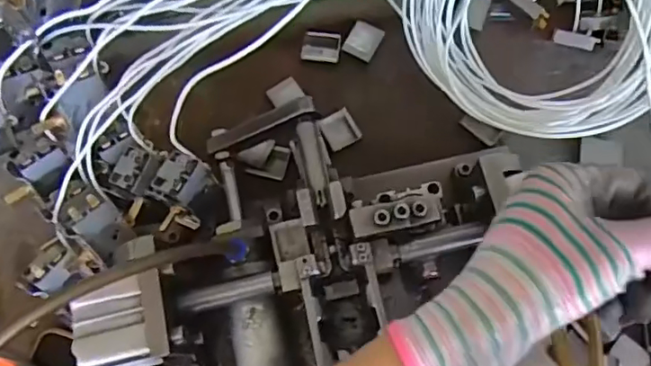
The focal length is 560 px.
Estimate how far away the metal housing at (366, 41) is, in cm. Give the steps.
Edge pixels: (372, 25), (354, 56)
Real size ≈ 3.0 cm
Size in the image = √((372 − 354)² + (56 − 25)²) = 36 px
Depth = focal length × real size ÷ size in the image = 560 × 3.0 ÷ 36 = 46.7 cm
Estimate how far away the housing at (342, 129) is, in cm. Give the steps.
Edge pixels: (331, 114), (348, 146)
Real size ≈ 2.9 cm
Size in the image = √((348 − 331)² + (146 − 114)²) = 36 px
Depth = focal length × real size ÷ size in the image = 560 × 2.9 ÷ 36 = 45.1 cm
